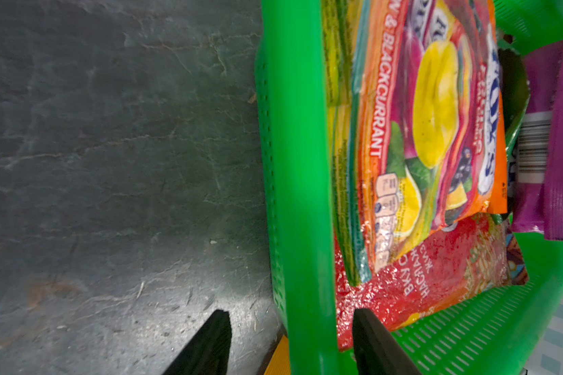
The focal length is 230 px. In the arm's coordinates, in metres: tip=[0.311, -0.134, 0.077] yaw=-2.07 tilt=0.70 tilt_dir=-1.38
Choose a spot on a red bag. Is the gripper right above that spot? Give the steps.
Red bag: at (435, 280)
Going straight down, the gripper lands at: (288, 324)
Gap right in the picture ~ 0.119 m
Gap up in the picture ~ -0.008 m (measured parallel to the ground, though from here the point appears above the landing spot)
Picture right, in the arm's axes = (cos(yaw), sin(yaw)) = (cos(-2.07), sin(-2.07)) = (-0.479, -0.878)
Picture up, in the arm's axes = (-sin(yaw), cos(yaw)) = (0.878, -0.479)
Move = gap right * picture right + gap up * picture up = 0.119 * (-0.479, -0.878) + (-0.008) * (0.878, -0.479) = (-0.064, -0.101) m
New position = tip + move = (0.311, -0.134) + (-0.064, -0.101) = (0.247, -0.235) m
Distance to move = sqrt((-0.064)**2 + (-0.101)**2) = 0.120 m
Lined up (within 0.02 m)? 0.120 >= 0.02, so no
